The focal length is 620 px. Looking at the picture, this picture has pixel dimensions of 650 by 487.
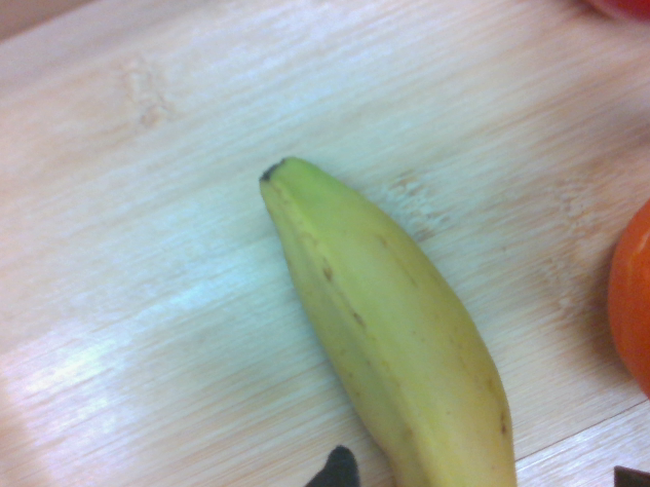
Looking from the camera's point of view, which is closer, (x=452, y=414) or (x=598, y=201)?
(x=452, y=414)

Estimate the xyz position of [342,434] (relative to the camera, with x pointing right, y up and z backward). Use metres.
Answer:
(0.005, -0.052, -0.169)

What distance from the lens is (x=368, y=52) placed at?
6.79 inches

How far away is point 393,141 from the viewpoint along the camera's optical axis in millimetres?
172

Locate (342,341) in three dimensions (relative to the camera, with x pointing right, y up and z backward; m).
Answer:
(0.004, -0.022, -0.139)

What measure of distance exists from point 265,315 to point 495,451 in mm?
68

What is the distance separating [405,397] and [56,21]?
0.130m

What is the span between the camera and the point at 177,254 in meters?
0.167

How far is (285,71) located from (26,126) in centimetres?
7.0

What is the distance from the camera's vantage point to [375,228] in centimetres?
13.9

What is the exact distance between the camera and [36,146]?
16.4 cm

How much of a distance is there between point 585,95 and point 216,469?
0.144 m

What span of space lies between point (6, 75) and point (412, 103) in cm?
10.8

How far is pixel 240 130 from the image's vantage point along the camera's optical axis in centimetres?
16.9

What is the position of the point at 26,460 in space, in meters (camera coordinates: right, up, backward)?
(-0.077, -0.056, -0.161)

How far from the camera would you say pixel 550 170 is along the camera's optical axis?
0.576ft

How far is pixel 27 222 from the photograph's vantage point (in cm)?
16.4

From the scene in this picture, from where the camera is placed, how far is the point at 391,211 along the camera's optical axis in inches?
6.76

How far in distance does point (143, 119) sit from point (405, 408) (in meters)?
0.101
